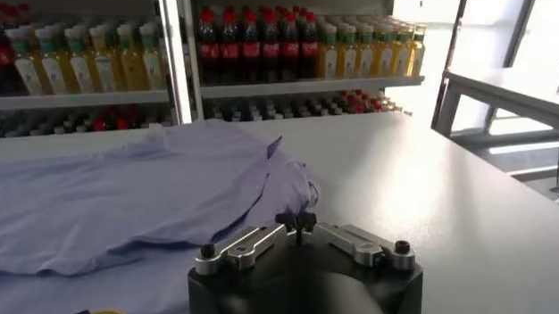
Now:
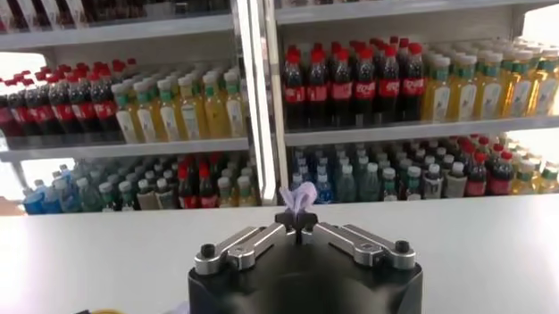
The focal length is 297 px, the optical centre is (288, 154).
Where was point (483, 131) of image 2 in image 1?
[361, 87]
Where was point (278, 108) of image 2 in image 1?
[193, 64]
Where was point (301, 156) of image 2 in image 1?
[217, 110]
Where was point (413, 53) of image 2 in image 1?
[309, 20]
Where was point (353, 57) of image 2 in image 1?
[260, 20]
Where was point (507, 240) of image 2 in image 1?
[349, 134]
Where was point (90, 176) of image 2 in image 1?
out of view
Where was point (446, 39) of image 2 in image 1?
[338, 12]
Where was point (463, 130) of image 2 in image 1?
[347, 86]
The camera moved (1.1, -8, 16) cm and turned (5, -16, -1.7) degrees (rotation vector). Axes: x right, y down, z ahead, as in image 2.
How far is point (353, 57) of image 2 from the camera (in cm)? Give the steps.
Same point in image 1: (260, 20)
Lens distortion: small
Corrected for the turn = (260, 20) rotated by (-5, 16, 1.7) degrees = (347, 49)
Shift in y = 49 - 57 = -8 px, too small to triangulate
Depth by eye ≈ 88.7 cm
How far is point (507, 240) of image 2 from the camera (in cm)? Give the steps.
Same point in image 1: (349, 134)
Lens distortion: small
Corrected for the turn = (349, 134) rotated by (-5, 16, 1.7) degrees = (443, 163)
Shift in y = 163 - 240 = -77 px
Pixels from centre = 163 - 154 = 9 px
Depth = (focal length * move down - pixels from centre * move ahead) / shift = (297 * (-8) - 9 * 16) / (-77) = (-2376 - 144) / (-77) = -2520 / (-77) = 32.7 cm
